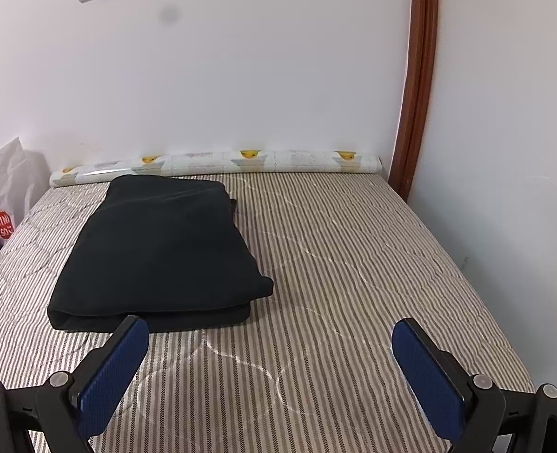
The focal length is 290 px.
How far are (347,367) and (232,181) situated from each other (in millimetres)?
476

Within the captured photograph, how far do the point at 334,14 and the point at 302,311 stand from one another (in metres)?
0.661

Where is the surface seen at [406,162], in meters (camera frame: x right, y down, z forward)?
(0.360, -0.181, 0.742)

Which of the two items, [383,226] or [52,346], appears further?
[383,226]

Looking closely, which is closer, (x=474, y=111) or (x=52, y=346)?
(x=52, y=346)

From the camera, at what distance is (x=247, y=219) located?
521mm

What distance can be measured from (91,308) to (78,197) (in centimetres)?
42.3

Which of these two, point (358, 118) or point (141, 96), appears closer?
point (141, 96)

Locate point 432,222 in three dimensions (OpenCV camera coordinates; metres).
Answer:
(0.402, -0.014, 0.680)

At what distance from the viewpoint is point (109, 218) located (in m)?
0.389

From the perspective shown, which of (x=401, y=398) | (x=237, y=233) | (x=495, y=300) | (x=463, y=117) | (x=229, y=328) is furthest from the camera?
(x=463, y=117)

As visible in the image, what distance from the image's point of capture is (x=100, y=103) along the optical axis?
568mm

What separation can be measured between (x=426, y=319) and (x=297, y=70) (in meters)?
0.591

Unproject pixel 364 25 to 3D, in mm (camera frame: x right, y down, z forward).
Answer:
(217, -505, 572)

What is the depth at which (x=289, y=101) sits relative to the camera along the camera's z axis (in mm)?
658

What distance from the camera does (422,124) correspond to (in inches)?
26.39

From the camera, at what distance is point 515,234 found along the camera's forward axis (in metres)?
0.412

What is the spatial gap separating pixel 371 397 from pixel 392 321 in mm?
113

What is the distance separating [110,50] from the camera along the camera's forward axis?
0.507m

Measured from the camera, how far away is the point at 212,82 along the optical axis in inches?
23.80

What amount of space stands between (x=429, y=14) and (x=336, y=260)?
0.690 metres

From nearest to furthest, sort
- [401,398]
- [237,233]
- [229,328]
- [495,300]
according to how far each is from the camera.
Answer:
[401,398]
[229,328]
[237,233]
[495,300]

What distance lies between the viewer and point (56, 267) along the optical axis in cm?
37.7
